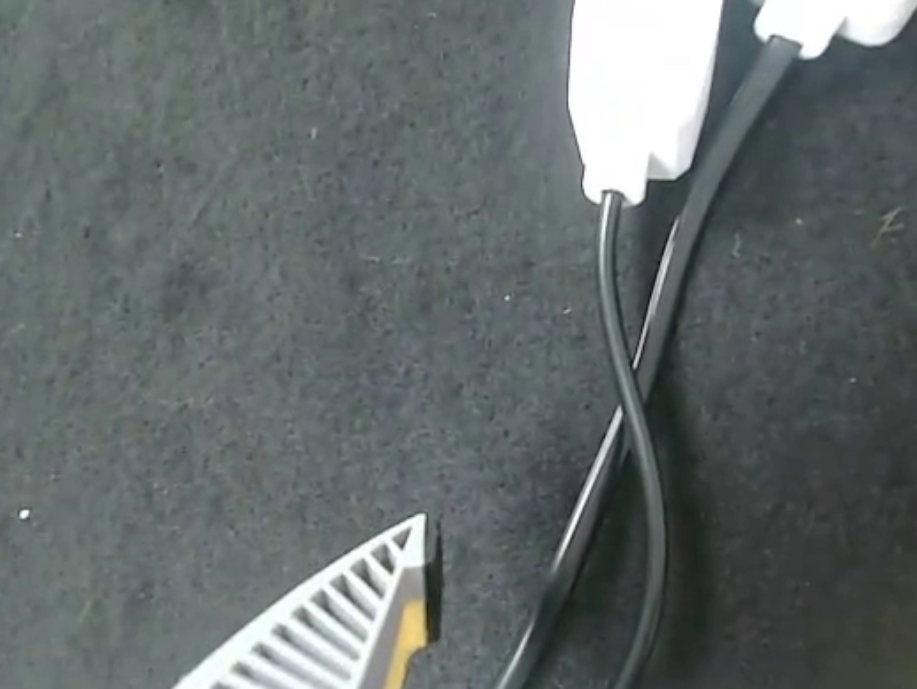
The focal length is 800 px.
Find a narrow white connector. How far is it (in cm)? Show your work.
Position in the image: (643, 54)
Edge pixels: (569, 101), (707, 101)
Apparent size = 707 - 569 = 138 px
Physical size ≈ 2.1 cm
Distance from the camera = focal length * physical size / apparent size = 800 * 2.1 / 138 = 12.2 cm
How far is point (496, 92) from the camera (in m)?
0.16
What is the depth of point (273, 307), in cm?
16.7
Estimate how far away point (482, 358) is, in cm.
15.2
